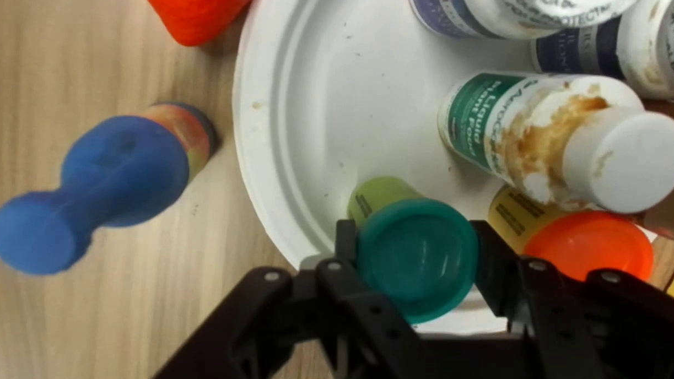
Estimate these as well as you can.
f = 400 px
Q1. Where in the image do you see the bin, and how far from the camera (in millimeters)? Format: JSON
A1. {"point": null, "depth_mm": null}

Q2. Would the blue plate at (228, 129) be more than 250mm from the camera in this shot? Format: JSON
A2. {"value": null}

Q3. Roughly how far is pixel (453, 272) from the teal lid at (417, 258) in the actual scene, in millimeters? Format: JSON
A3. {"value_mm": 15}

